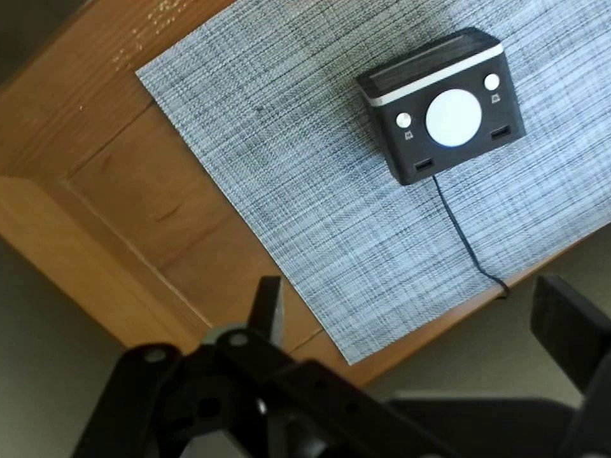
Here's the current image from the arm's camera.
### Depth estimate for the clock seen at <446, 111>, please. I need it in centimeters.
32.7 cm

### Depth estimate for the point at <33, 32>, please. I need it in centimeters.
101.3 cm

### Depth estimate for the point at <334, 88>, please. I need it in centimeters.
39.0 cm

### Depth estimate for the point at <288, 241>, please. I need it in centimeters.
43.8 cm

